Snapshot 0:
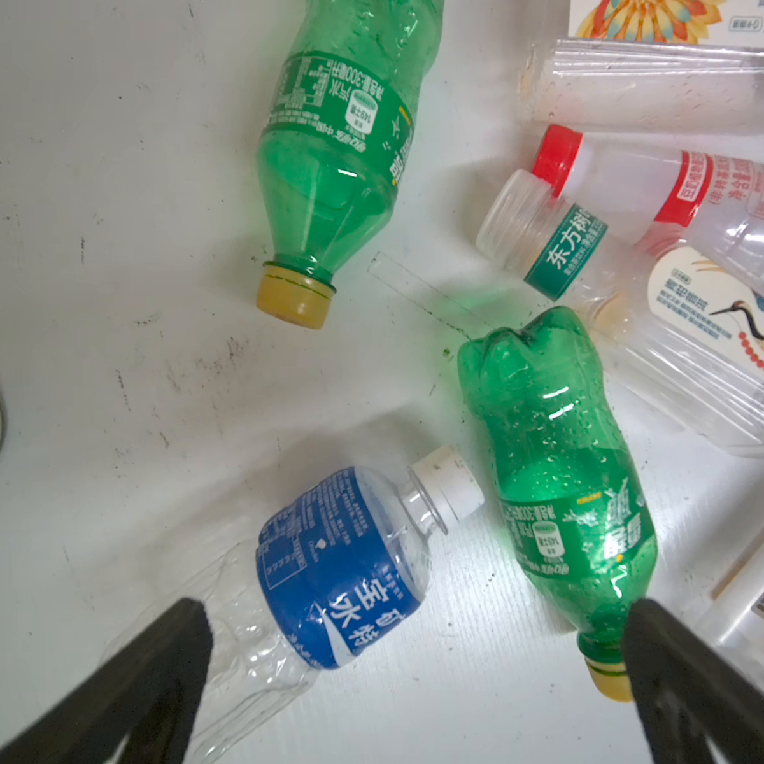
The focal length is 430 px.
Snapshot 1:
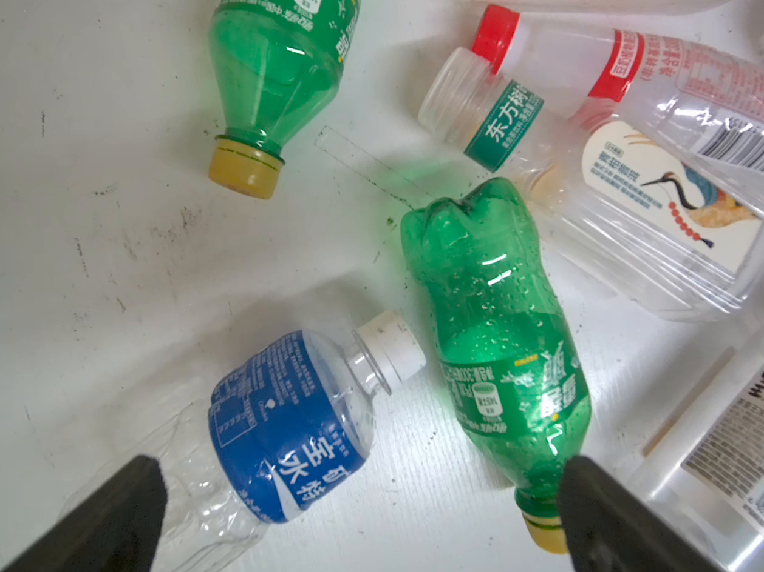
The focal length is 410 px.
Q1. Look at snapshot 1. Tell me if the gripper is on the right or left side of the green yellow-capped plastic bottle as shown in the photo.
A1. Left

